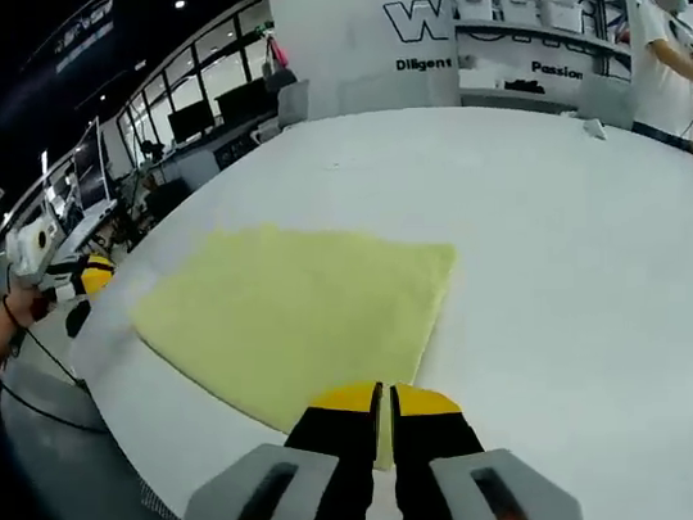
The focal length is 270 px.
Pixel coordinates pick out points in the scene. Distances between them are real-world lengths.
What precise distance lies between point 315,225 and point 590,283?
0.34m

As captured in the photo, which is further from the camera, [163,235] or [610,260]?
[163,235]

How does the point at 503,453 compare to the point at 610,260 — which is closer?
the point at 503,453

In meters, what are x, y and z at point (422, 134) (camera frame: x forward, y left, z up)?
(0.599, -0.182, 0.313)

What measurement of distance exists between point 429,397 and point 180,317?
308 millimetres

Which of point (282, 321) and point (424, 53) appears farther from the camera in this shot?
point (424, 53)

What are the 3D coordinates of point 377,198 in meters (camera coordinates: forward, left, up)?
(0.386, -0.045, 0.090)

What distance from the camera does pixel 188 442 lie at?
0.17 meters

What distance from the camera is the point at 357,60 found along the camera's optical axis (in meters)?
2.11

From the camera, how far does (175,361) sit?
236 mm

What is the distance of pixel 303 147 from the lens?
73.8cm

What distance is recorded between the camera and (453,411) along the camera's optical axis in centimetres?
7.5

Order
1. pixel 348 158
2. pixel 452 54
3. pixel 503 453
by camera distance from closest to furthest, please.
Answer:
pixel 503 453
pixel 348 158
pixel 452 54

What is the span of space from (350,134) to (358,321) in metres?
0.66

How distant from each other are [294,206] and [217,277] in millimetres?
177

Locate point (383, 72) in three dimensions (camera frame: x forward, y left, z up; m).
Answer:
(2.143, -0.295, 1.810)

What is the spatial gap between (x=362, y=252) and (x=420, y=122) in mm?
596

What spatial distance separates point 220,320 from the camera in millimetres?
266

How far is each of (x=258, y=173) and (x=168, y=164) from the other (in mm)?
2249

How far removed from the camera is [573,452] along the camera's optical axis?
93mm

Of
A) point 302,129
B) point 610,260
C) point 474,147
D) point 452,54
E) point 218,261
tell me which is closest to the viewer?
point 610,260

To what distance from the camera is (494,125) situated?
1.941 feet

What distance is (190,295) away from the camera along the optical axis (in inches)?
12.19
